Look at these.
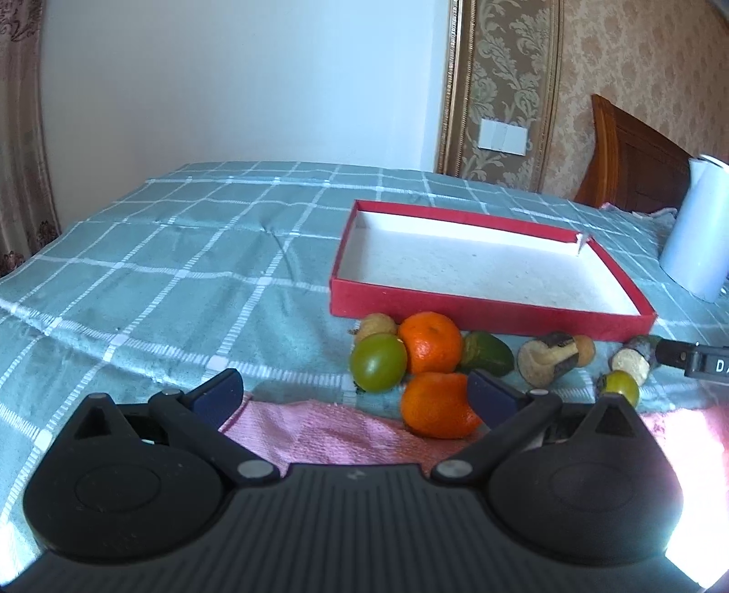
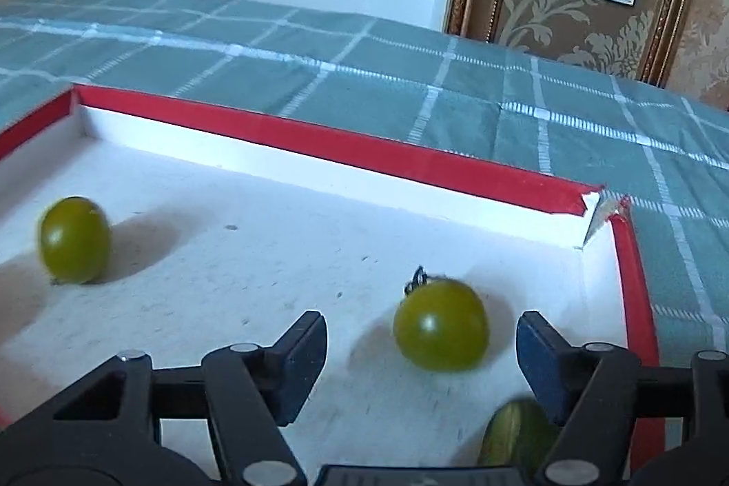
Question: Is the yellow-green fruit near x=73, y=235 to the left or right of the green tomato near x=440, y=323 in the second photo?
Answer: left

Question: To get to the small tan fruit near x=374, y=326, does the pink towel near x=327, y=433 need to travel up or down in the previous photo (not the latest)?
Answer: up

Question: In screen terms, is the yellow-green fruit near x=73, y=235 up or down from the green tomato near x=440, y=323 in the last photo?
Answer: up

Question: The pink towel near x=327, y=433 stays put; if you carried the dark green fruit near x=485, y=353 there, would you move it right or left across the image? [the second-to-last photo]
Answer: left

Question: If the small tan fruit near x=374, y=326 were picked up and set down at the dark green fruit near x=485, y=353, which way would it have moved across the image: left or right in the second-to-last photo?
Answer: right

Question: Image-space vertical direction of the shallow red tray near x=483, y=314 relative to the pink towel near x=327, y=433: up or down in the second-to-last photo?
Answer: up

